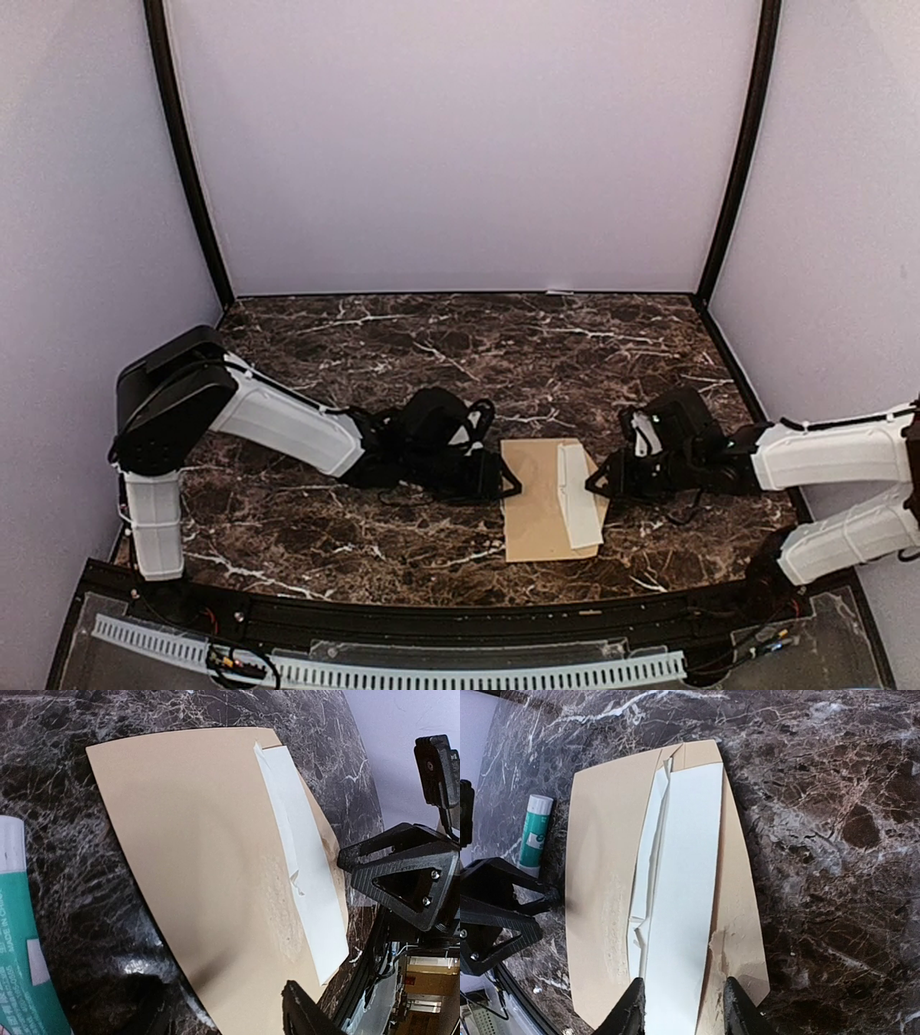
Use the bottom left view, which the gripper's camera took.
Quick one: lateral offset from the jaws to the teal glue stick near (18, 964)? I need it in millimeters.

Left 53 mm

